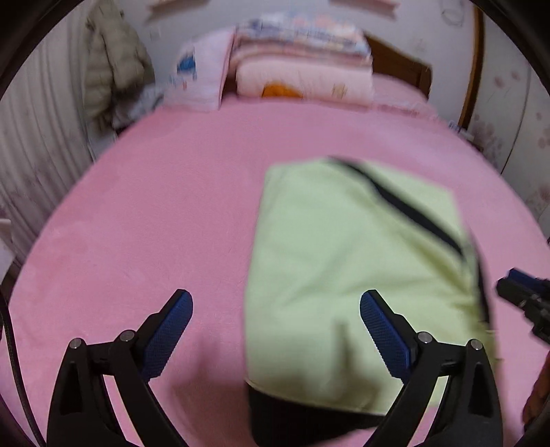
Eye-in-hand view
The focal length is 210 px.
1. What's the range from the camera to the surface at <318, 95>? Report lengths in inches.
29.9
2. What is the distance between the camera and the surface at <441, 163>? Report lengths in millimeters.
483
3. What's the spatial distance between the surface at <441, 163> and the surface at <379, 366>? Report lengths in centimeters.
65.7
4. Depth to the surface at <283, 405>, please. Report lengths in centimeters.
12.6
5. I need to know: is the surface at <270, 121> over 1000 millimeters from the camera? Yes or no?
No.
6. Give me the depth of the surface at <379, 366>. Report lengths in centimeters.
11.5
